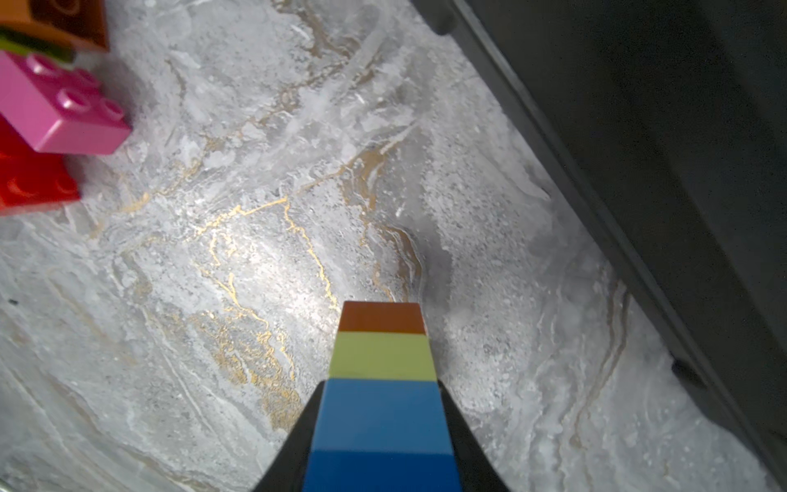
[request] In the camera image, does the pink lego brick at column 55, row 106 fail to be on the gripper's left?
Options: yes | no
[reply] no
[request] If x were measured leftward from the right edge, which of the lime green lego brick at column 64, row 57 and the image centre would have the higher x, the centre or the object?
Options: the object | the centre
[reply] the object
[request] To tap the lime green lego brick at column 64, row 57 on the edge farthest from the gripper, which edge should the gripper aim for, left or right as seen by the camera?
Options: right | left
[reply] left
